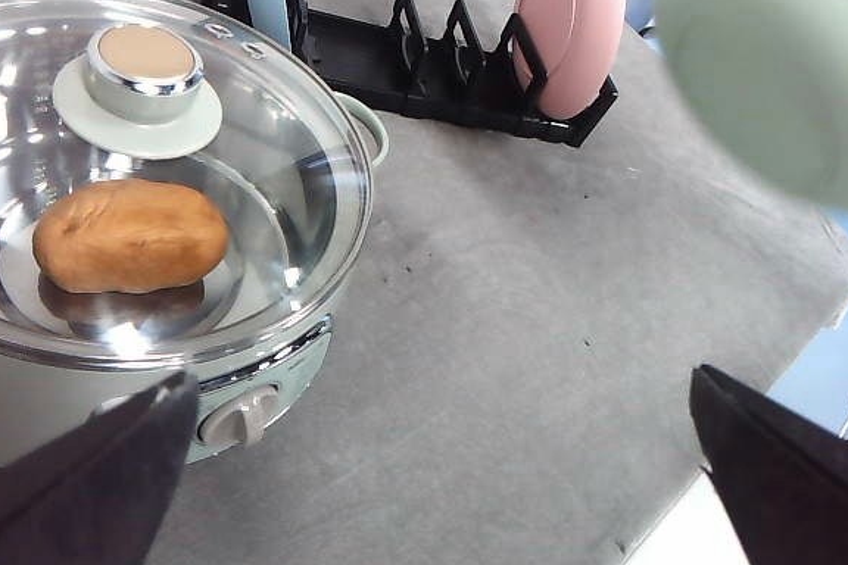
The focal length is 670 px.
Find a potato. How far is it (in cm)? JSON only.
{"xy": [131, 234], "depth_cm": 34.5}
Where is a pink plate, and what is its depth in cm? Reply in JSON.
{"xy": [571, 13], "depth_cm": 63.6}
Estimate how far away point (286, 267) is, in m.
0.431
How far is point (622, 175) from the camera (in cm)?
76.4
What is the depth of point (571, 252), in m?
0.641
